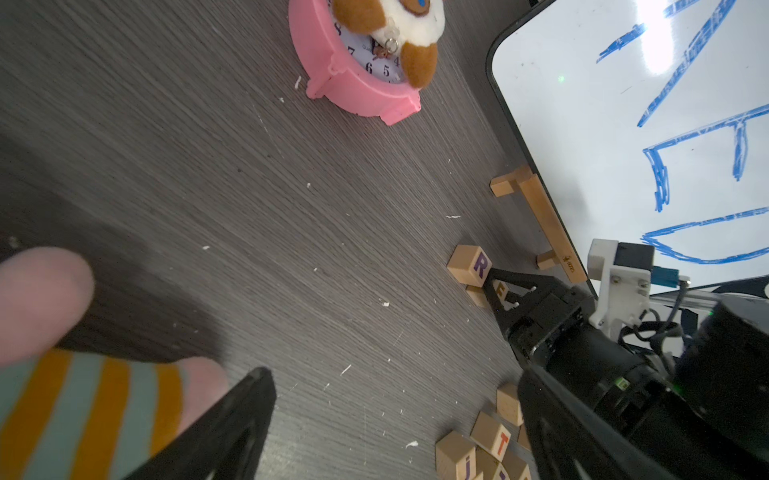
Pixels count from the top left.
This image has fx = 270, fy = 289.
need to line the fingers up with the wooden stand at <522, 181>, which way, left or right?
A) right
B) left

A)

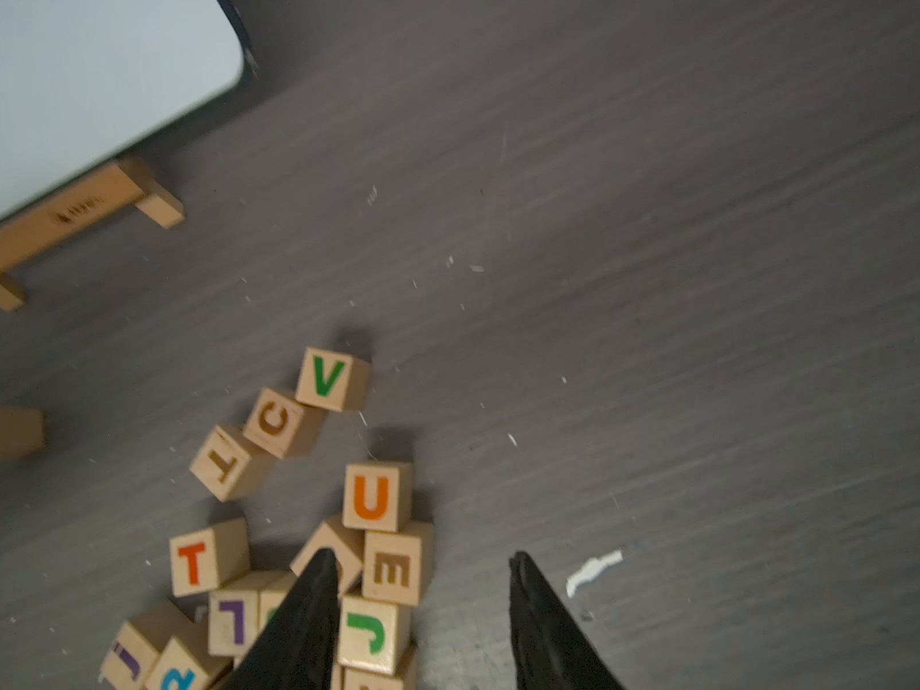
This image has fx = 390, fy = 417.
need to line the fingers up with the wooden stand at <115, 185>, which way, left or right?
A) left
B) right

A)

